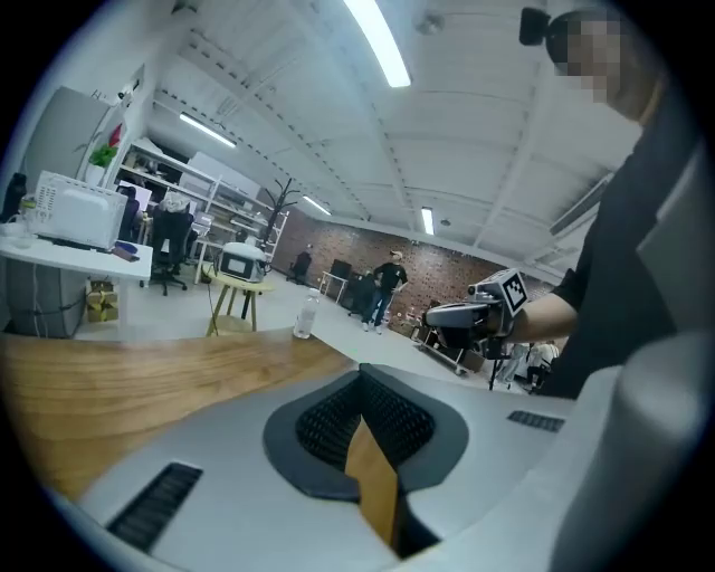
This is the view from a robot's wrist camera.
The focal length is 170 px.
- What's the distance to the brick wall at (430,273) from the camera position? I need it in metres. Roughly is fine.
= 4.4
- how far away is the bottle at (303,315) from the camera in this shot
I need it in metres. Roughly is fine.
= 0.6
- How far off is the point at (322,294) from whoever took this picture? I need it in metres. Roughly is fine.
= 5.1
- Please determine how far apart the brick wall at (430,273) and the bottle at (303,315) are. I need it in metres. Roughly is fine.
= 4.4
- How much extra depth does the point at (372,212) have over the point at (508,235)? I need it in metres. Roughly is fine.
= 1.9
